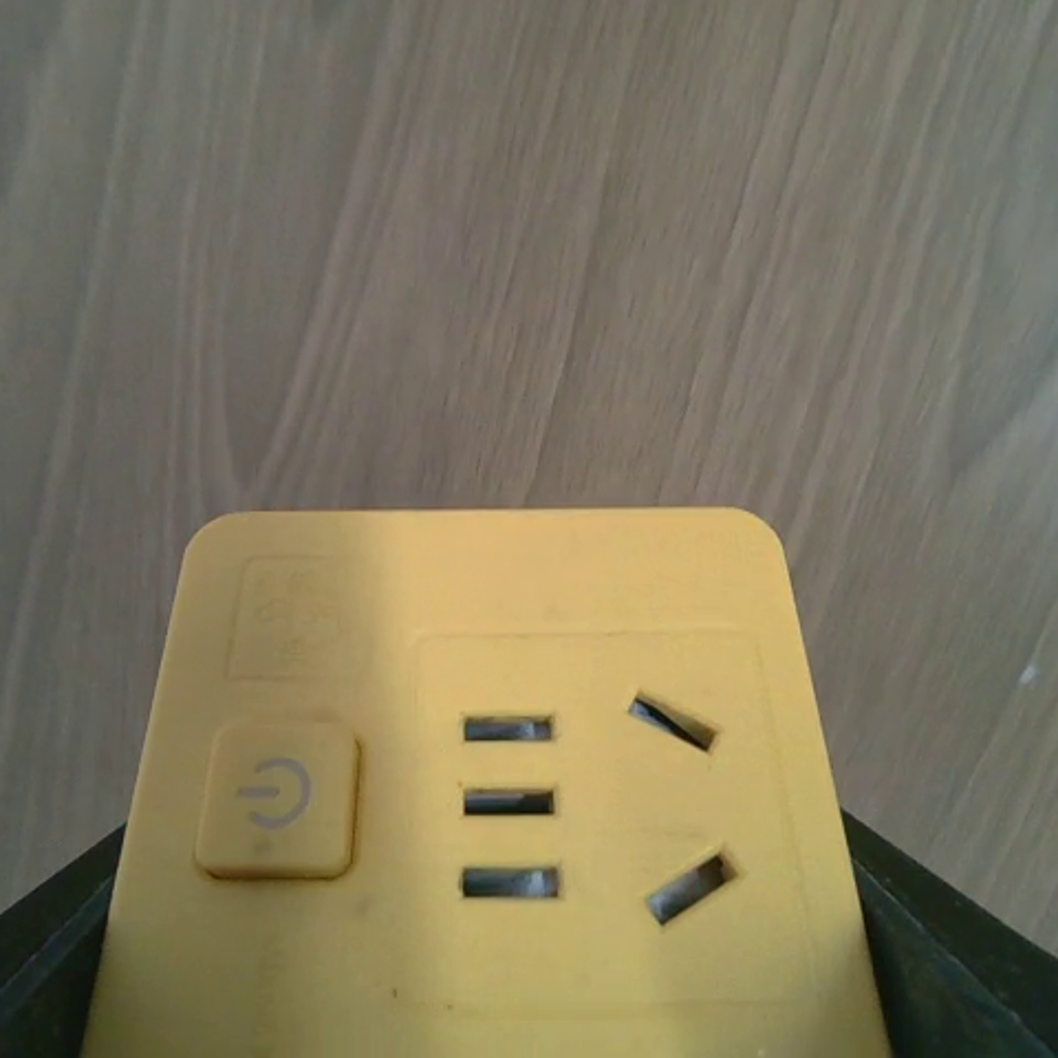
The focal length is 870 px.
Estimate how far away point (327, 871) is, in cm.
6.5
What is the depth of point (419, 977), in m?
0.06
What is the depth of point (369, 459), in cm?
18.9
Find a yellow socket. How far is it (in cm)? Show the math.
Position in the image: (486, 772)
Opposite edges: (137, 782), (832, 782)
Apparent size = 832 - 137 = 695 px
Real size ≈ 5.5 cm
Distance = focal length * real size / apparent size = 870 * 5.5 / 695 = 6.9 cm
